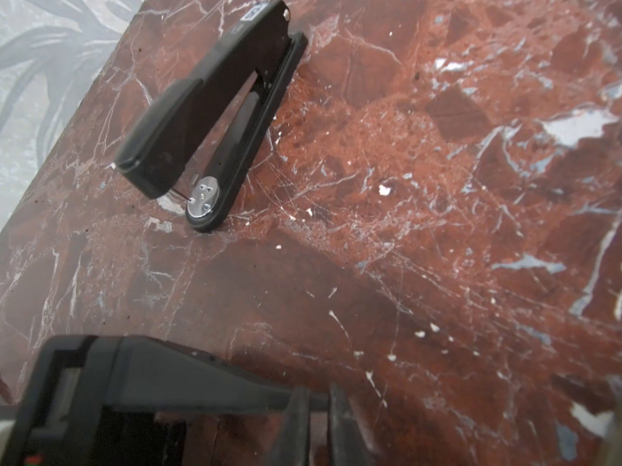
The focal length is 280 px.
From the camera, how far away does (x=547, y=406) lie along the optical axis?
90 millimetres

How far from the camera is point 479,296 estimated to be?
10.8 centimetres

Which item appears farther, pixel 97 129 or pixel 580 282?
pixel 97 129

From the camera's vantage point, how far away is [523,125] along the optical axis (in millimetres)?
122

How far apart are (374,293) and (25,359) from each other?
1.051 feet

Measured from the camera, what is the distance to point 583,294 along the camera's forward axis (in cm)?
9.4

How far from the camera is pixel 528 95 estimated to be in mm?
125

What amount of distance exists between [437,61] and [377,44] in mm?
44

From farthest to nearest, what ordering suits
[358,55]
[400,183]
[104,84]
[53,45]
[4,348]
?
[53,45]
[104,84]
[4,348]
[358,55]
[400,183]

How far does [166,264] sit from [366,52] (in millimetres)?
191

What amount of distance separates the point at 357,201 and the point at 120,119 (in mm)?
320

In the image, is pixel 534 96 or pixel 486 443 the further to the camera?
pixel 534 96

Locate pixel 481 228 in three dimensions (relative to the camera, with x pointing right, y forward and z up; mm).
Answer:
(71, 116, 1)

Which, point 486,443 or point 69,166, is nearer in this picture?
point 486,443

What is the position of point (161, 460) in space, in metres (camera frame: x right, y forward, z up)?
(-0.063, 0.119, -0.090)

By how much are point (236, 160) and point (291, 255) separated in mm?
79

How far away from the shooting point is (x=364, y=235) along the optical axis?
0.458ft

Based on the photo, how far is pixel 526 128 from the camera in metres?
0.120

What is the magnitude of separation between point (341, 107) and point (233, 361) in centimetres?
15.1

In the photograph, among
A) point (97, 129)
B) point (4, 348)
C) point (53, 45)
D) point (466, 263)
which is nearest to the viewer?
point (466, 263)

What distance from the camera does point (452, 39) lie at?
153 mm

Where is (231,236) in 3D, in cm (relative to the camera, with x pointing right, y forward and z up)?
(-5.1, 18.3, -0.3)

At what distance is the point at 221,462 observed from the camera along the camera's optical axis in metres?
0.135
